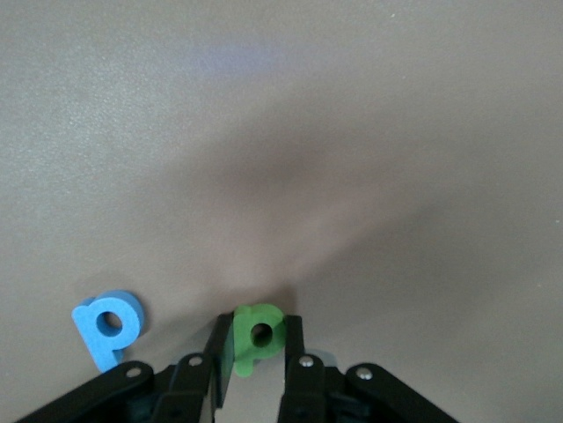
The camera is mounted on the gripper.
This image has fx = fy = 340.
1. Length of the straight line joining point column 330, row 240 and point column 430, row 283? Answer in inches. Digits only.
2.2
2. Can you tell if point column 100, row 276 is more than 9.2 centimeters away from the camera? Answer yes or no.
yes
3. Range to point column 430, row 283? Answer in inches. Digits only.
6.5
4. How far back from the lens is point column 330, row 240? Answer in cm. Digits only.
15.5
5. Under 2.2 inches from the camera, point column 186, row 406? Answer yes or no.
no
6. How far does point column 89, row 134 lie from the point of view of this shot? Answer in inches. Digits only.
5.3
